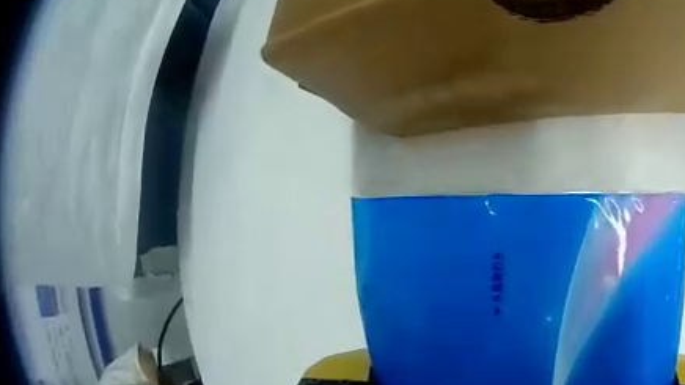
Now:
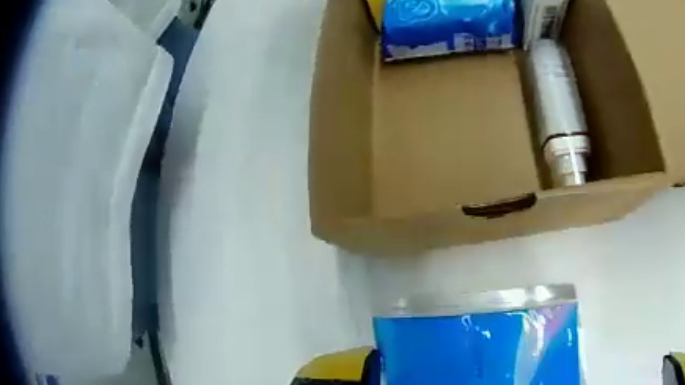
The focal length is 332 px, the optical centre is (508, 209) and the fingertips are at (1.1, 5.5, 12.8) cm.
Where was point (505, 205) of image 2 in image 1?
[565, 1]
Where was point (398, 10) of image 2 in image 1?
out of view
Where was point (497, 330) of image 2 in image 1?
[543, 224]
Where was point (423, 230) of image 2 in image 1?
[436, 51]
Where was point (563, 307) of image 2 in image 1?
[664, 198]
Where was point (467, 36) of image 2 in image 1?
out of view
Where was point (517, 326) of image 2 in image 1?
[581, 221]
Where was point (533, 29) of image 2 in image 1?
out of view
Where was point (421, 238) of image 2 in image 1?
[435, 71]
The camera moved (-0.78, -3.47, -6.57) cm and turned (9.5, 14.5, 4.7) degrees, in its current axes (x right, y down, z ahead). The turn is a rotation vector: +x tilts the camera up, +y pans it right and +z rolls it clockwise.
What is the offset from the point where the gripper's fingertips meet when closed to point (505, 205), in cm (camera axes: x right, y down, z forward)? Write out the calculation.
Same point in image 1: (565, 1)
Lens distortion: too large to triangulate
Estimated depth ~ 13.3 cm
Right of the camera = (x - centre x) * depth / focal length = (505 - 508) * 13.3 / 332 = -0.1 cm
Down from the camera = (y - centre y) * depth / focal length = (205 - 209) * 13.3 / 332 = -0.2 cm
Offset = (right, down, depth) - fingertips = (-0.1, -0.2, 13.3) - (1.1, 5.5, 12.8) = (-1.2, -5.7, 0.5) cm
Between the fingers? no
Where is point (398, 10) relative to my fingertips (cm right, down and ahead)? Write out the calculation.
Same point in image 1: out of view, so can't triangulate
Estimated depth ~ 18.9 cm
Right of the camera ~ -7.6 cm
Down from the camera ~ -13.7 cm
Offset = (right, down, depth) - fingertips = (-7.6, -13.7, 18.9) - (1.1, 5.5, 12.8) = (-8.7, -19.2, 6.1) cm
Between the fingers? no
